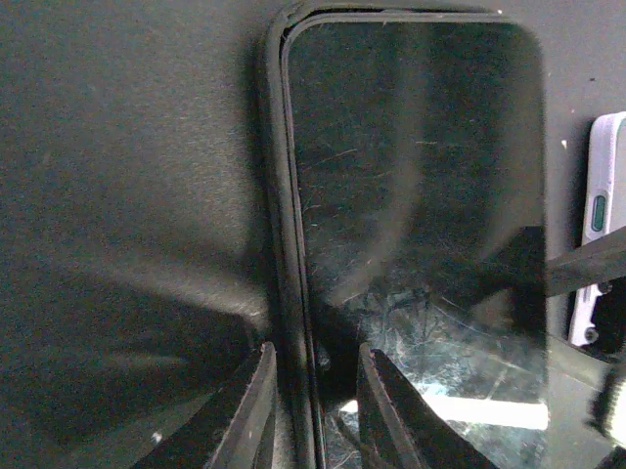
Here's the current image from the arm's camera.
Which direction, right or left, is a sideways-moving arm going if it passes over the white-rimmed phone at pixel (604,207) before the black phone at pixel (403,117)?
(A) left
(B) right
(A) left

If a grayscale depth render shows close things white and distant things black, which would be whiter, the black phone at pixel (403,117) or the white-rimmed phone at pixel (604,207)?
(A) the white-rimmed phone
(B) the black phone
(B) the black phone

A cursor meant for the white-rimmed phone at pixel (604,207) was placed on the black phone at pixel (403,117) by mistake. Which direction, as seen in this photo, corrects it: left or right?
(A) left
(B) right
(B) right

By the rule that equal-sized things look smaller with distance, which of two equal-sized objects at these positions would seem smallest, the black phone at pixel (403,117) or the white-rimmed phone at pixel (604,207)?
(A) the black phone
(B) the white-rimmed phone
(B) the white-rimmed phone

